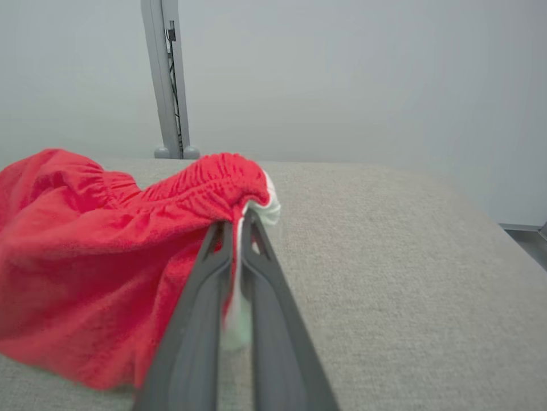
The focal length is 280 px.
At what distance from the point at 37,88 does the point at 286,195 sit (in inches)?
24.00

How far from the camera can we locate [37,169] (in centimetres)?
14.9

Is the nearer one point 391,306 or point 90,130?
point 391,306

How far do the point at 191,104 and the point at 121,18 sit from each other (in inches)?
7.69

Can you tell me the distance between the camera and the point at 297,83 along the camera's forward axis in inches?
22.30

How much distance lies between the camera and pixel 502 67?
566mm

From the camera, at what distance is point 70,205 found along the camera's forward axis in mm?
132

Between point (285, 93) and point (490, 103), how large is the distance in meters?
0.42

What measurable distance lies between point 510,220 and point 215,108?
0.83 m

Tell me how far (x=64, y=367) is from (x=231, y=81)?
54.3 centimetres

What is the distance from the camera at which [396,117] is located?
2.038 feet

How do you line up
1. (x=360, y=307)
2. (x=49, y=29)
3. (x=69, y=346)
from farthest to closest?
1. (x=49, y=29)
2. (x=360, y=307)
3. (x=69, y=346)

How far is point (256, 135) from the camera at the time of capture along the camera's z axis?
24.79 inches

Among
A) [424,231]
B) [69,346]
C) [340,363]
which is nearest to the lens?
[69,346]

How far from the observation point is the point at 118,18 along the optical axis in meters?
0.47

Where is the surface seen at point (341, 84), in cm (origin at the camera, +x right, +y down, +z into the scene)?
(13.4, -24.3, 57.4)

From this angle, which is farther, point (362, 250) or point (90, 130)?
point (90, 130)

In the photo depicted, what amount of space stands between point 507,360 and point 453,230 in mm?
126

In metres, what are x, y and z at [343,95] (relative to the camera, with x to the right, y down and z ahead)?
(0.143, -0.225, 0.587)

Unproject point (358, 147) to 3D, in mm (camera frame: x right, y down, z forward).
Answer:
(192, -133, 661)

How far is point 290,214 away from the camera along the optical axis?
27.4cm

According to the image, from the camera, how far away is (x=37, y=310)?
0.12m

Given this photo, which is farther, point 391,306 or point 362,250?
point 362,250
